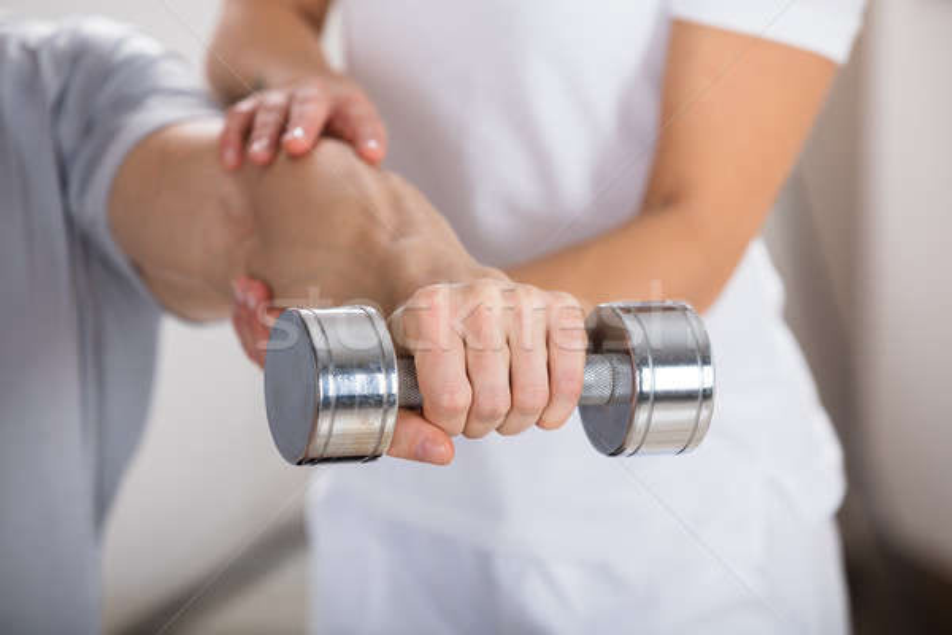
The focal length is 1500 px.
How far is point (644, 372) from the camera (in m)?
0.708
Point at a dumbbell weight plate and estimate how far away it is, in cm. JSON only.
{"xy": [330, 384], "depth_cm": 66.4}
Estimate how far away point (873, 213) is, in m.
1.044
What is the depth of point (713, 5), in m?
0.900
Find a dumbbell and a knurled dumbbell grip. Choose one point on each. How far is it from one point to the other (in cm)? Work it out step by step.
Dumbbell: pixel (373, 381), depth: about 67.3 cm
Knurled dumbbell grip: pixel (594, 384), depth: about 71.6 cm
Gap across the image: about 10.2 cm
Depth gap = 71.6 - 67.3 = 4.3 cm
Distance = sqrt(gap across the image^2 + depth gap^2) = sqrt(10.2^2 + 4.3^2) = 11.1 cm
